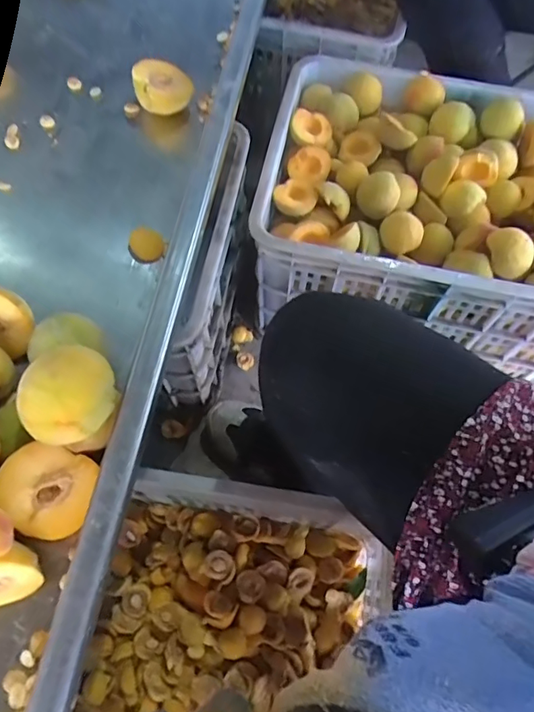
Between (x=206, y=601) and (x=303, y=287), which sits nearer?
(x=206, y=601)

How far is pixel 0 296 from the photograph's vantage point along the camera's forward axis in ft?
1.227

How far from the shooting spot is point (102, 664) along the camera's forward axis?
0.549 metres

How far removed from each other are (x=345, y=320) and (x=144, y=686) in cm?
44.3

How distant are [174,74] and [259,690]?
2.088 ft

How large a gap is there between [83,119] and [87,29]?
5.10 inches

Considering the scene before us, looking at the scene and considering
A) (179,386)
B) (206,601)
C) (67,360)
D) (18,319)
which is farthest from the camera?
(179,386)

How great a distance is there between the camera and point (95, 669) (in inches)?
21.58

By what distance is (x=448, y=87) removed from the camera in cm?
78.2

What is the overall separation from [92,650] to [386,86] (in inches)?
36.10

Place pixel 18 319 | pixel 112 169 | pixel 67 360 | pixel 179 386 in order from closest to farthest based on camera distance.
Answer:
pixel 67 360 < pixel 18 319 < pixel 112 169 < pixel 179 386

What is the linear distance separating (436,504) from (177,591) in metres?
0.357

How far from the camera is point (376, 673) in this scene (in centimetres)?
19.5

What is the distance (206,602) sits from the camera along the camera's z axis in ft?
1.816

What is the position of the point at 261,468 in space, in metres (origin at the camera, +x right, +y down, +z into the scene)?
(-0.007, 0.164, 0.731)

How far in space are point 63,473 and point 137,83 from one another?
369mm

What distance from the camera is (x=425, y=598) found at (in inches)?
13.32

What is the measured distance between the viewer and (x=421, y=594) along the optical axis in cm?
33.8

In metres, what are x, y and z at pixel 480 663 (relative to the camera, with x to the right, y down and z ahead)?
(0.084, 0.121, 0.198)

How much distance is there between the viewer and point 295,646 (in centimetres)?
53.8

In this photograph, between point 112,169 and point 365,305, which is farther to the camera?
point 112,169

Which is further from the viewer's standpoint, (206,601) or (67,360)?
(206,601)

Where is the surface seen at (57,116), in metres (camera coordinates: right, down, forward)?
(-0.209, -0.240, 0.503)
